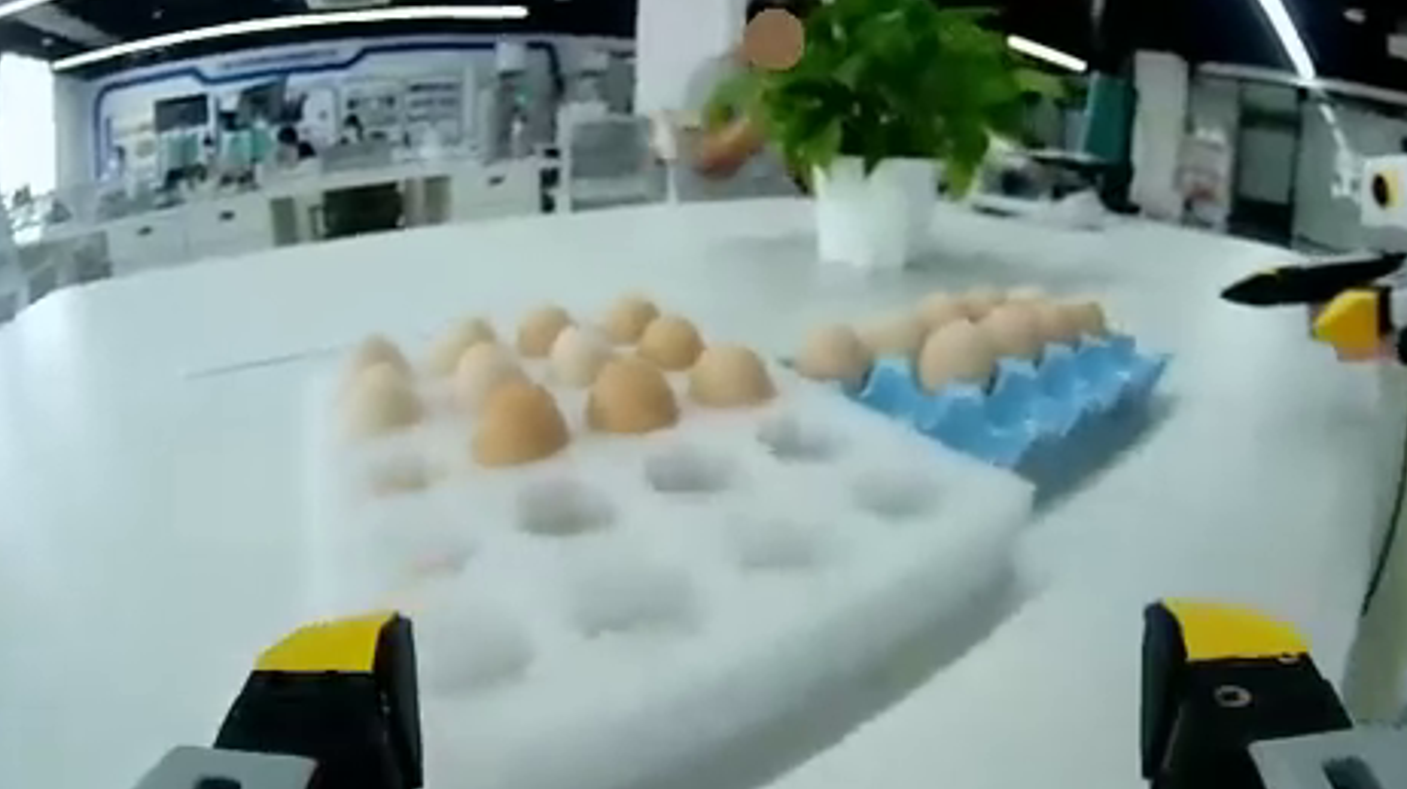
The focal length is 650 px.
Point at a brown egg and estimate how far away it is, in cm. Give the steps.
Pixel: (729, 379)
Edge pixels: (689, 376), (768, 376)
Size in pixels = 768 - 689 = 79 px
True size ≈ 3.6 cm
Distance = focal length * true size / size in pixels = 650 * 3.6 / 79 = 29.6 cm
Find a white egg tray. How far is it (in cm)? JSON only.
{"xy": [628, 601], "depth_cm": 16.6}
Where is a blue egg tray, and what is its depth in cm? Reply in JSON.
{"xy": [1055, 412], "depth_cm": 29.7}
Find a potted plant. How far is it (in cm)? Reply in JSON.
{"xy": [884, 114], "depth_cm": 63.4}
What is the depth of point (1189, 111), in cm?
483.0
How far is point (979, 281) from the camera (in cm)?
71.0
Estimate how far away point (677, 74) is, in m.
3.596
